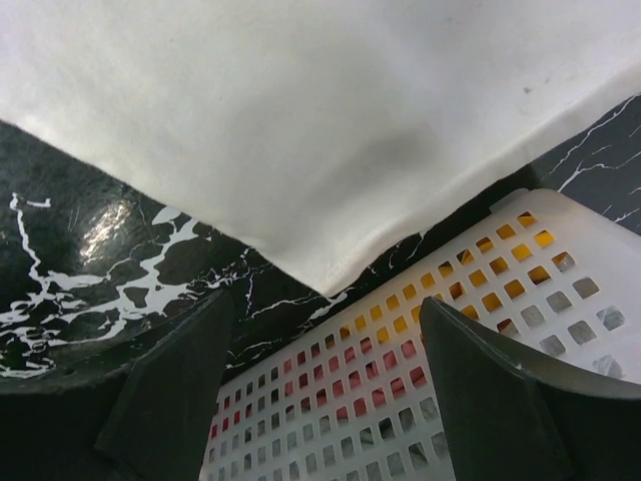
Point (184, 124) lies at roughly 12.0 cm from the camera.
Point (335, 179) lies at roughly 15.2 cm from the camera.
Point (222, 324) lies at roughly 13.4 cm from the camera.
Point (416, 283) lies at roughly 18.2 cm from the camera.
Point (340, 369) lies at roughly 18.2 cm from the camera.
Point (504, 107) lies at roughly 14.6 cm from the camera.
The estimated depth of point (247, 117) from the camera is 12.4 cm.
